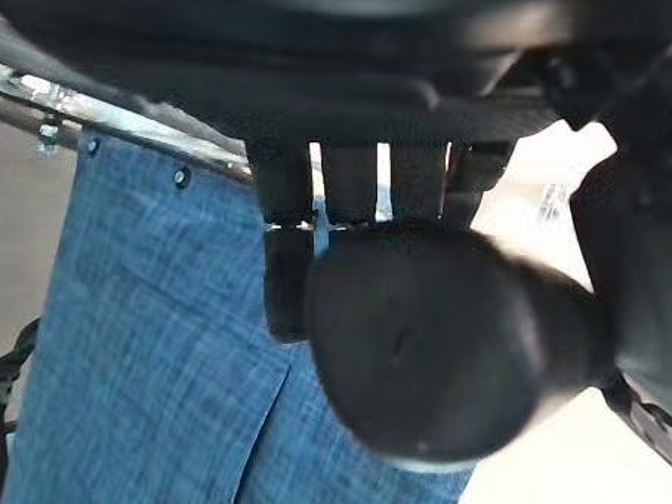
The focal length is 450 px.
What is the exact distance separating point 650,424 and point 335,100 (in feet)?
0.255

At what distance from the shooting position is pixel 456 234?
0.228 feet

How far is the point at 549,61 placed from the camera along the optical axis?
0.060 metres

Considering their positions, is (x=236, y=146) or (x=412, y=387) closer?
(x=412, y=387)

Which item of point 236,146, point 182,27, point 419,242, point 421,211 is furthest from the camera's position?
point 236,146

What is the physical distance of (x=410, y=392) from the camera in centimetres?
6.5

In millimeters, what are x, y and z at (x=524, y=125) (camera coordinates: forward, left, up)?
(77, -33, 22)

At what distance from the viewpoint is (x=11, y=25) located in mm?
56

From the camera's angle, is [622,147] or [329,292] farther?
[329,292]

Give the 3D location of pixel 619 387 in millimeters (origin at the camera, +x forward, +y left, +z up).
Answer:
(76, -53, -25)

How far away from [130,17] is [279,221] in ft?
0.298

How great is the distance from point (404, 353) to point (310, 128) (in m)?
0.039

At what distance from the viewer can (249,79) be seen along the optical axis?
0.059m

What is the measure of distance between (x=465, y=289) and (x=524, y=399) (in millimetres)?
17

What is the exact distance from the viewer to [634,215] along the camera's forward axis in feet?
0.184

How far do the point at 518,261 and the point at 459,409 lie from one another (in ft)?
0.076

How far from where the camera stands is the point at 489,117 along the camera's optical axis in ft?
0.235

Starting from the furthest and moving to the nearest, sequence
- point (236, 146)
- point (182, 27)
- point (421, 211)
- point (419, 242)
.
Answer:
point (236, 146)
point (421, 211)
point (419, 242)
point (182, 27)

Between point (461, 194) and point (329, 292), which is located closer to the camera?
point (329, 292)

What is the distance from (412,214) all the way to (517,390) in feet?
0.286

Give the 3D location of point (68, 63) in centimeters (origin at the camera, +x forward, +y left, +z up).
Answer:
(5.8, 3.0, 2.1)

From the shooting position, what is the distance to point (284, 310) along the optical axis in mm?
132

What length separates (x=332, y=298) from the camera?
7.9cm
